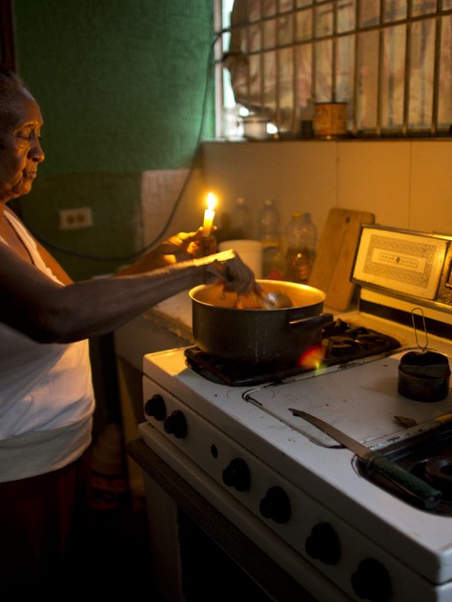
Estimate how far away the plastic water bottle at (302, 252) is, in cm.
220.9
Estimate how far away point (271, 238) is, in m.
2.375
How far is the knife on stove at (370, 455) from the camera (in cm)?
95.3
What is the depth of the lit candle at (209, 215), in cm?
146.8
